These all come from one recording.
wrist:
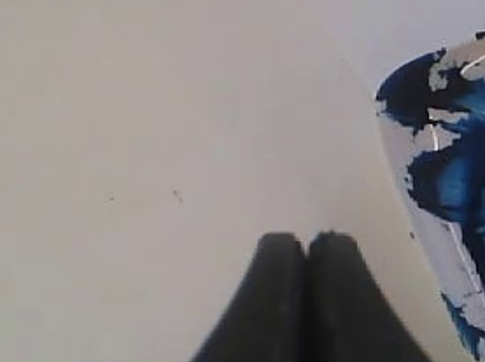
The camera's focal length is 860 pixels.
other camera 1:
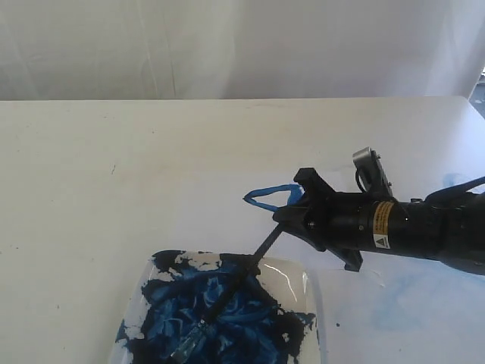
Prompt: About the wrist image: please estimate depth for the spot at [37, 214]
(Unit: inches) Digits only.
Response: 15.7

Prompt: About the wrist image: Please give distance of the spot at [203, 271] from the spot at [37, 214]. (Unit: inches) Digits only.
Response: 3.2

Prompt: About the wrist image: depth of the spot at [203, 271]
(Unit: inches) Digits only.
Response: 15.0

